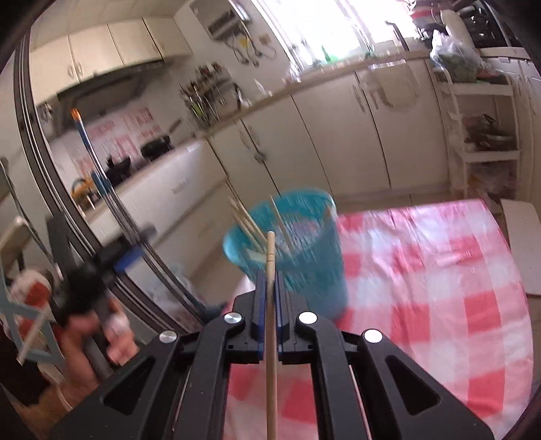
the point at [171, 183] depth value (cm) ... 112.3
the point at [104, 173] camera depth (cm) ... 44.6
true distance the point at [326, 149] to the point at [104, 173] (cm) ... 103.9
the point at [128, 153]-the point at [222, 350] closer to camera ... point at [222, 350]
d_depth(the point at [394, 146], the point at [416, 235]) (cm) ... 56.3
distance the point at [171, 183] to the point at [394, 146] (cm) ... 125.4
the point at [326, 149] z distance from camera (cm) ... 106.4
